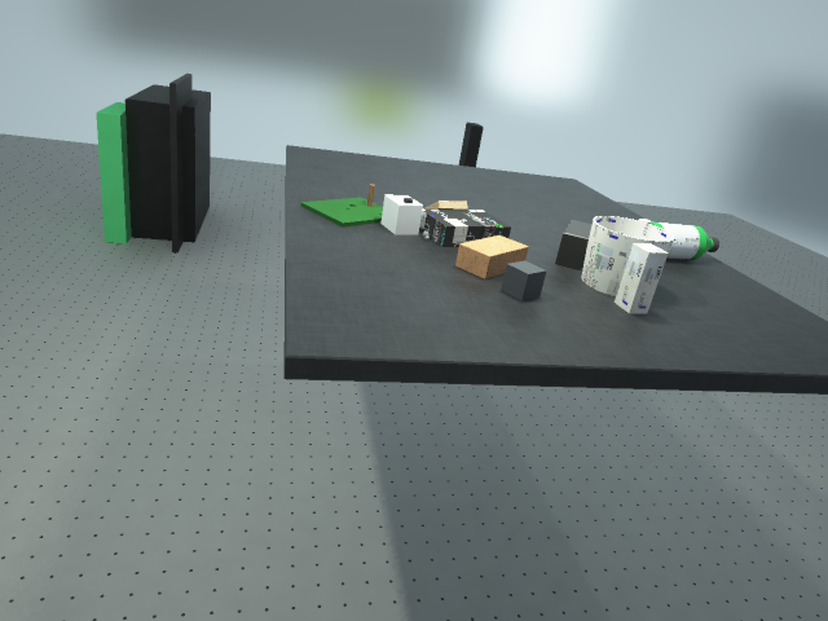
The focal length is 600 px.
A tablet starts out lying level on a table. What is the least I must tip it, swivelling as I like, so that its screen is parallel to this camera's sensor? 66 deg
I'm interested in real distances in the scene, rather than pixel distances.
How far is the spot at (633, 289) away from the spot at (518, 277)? 0.17 meters
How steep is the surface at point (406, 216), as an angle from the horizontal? 90 deg
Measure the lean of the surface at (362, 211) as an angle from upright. 88 deg
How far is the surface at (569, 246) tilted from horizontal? 90 deg
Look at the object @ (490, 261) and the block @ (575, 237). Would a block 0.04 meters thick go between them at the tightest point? yes
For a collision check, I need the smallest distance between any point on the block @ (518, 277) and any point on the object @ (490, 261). 0.04 meters
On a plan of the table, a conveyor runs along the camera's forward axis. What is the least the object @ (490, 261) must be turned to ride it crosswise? 47 deg
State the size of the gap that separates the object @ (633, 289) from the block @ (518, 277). 0.12 meters
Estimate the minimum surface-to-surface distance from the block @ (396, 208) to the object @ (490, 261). 0.14 meters
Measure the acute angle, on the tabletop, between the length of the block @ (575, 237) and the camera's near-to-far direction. 18 deg
